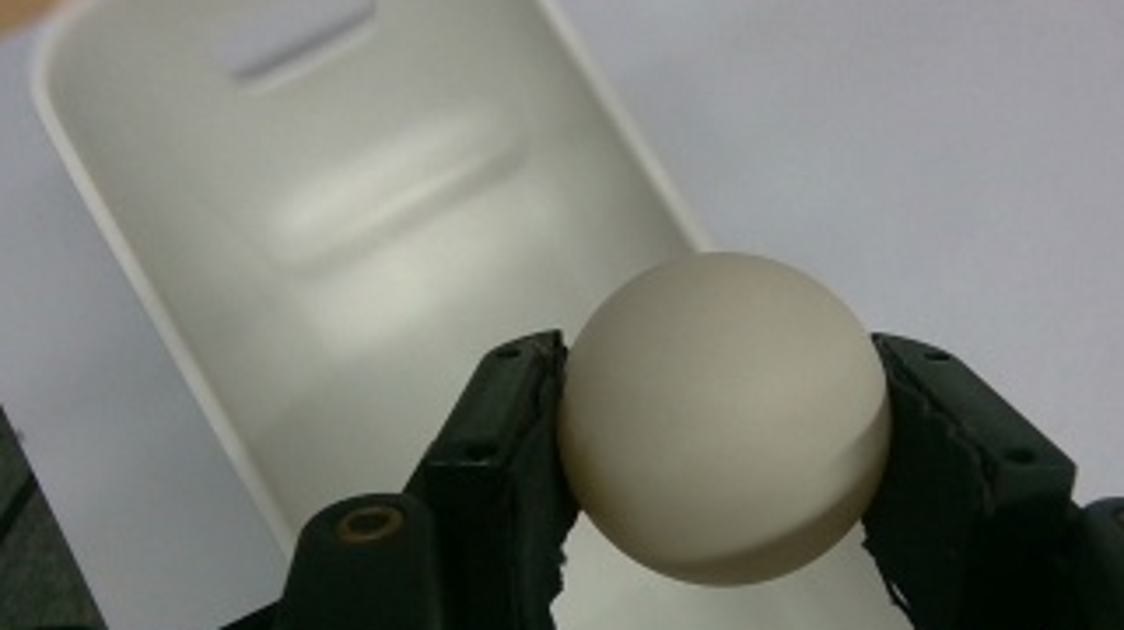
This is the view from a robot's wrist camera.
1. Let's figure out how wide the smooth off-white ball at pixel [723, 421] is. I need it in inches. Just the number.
1.5
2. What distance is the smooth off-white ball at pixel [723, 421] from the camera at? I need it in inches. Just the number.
3.4
